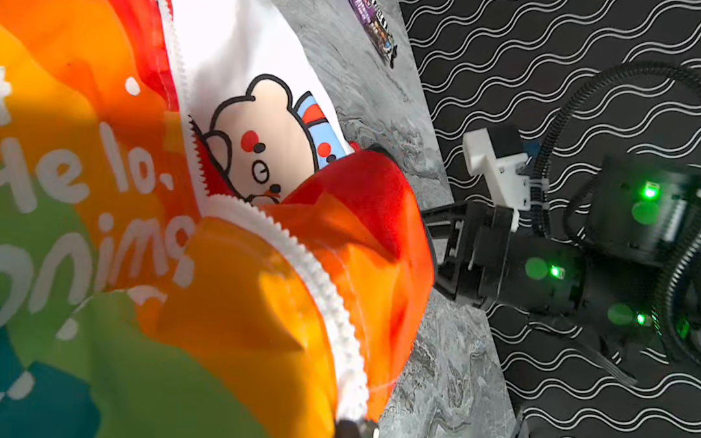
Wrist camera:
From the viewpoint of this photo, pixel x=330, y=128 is 284 mm away.
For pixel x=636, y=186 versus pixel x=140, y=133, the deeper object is pixel x=636, y=186.
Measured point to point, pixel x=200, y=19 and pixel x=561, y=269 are 290 mm apart.
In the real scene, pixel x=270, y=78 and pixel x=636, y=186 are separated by 251 mm, point to point.
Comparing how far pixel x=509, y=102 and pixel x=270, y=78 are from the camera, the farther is pixel x=509, y=102.
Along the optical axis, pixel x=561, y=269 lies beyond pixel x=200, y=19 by 91 mm.
